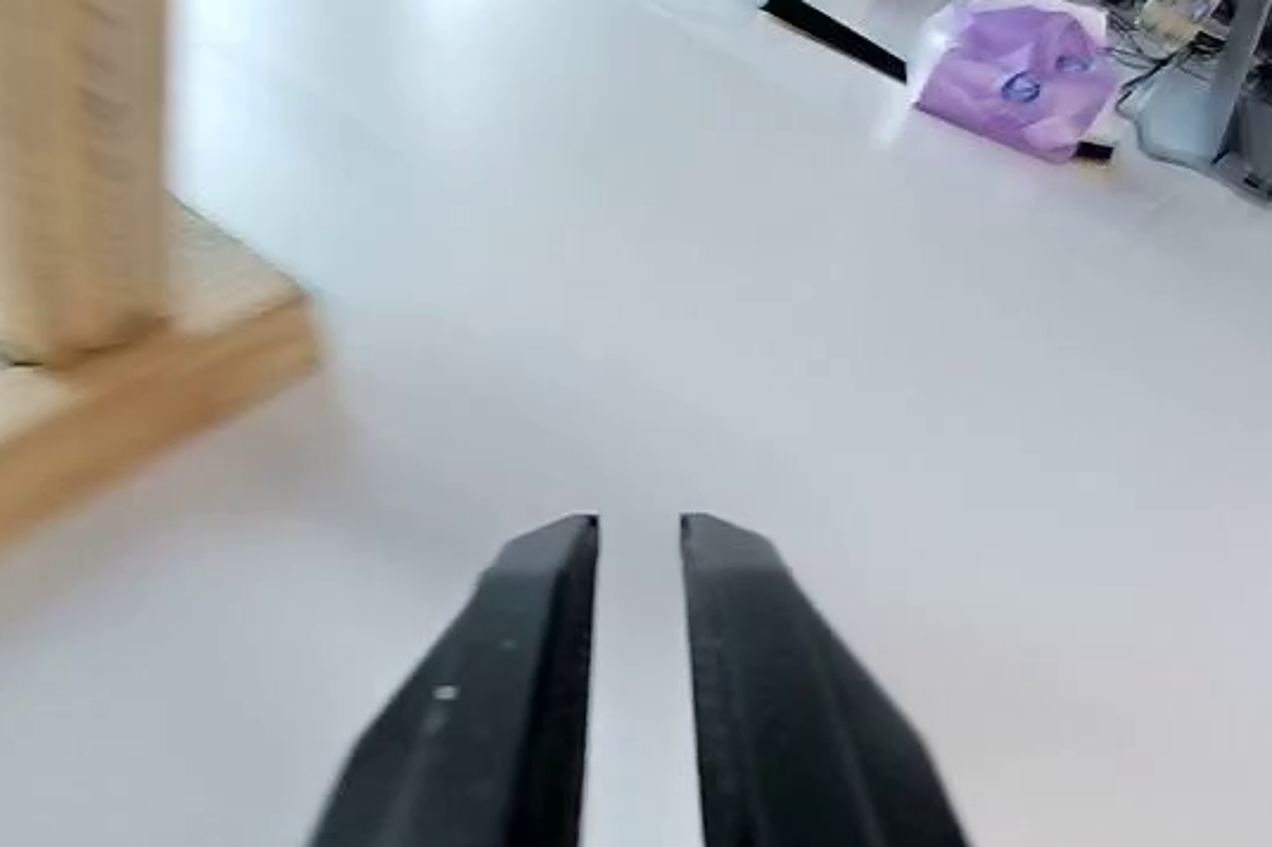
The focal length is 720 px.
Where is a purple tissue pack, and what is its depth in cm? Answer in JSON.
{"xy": [1024, 74], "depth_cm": 48.0}
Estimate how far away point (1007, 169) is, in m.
0.482
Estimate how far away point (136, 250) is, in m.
0.166
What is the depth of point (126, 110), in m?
0.142
